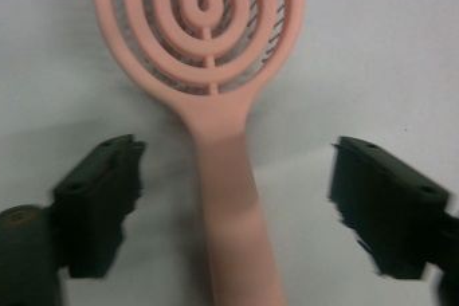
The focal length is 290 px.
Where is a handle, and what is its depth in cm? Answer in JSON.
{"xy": [246, 281], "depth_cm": 10.0}
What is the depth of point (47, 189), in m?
0.124
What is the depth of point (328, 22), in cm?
14.2
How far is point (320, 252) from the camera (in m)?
0.144
